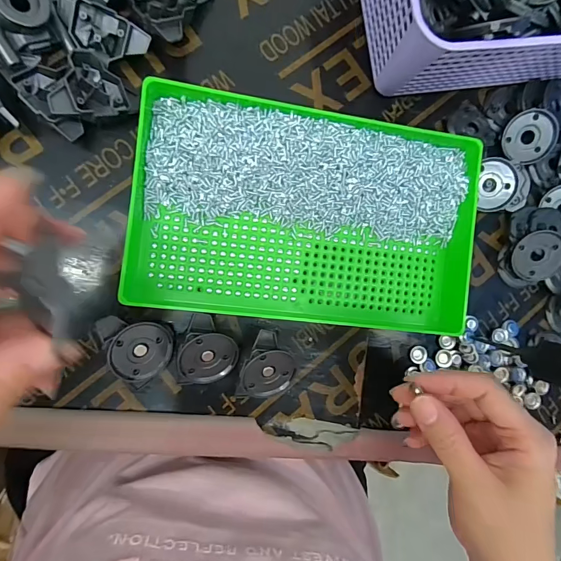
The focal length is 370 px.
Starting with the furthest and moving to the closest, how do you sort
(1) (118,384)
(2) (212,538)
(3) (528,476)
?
(1) (118,384)
(2) (212,538)
(3) (528,476)

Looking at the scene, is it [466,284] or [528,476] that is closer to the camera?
[528,476]

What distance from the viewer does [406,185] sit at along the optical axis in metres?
0.270

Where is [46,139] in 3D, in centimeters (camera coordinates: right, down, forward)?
(-16.9, -10.2, 26.5)

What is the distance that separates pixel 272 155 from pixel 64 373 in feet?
0.701

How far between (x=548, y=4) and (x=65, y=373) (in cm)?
40.9

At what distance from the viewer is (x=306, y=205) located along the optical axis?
0.271 meters

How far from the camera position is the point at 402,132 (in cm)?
27.6

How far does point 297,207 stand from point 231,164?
0.183 feet

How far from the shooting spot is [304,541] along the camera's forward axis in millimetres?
246

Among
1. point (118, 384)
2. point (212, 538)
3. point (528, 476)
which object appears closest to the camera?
point (528, 476)

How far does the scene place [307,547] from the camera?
24.0 centimetres

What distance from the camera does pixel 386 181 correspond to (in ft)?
0.880

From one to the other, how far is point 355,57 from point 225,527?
1.194 feet

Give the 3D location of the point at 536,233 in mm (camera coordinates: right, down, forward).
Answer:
(210, -39, 301)

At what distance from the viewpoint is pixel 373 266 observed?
0.949ft

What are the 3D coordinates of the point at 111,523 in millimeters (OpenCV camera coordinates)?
(-105, 151, 229)

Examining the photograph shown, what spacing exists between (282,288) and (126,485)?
0.186m

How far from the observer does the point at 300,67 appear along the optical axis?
0.291 m

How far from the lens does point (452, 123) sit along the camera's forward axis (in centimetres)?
30.6

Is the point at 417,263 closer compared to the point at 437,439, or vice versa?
the point at 437,439

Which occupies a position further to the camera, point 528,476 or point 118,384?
point 118,384

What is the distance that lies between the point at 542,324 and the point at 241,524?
0.975 feet
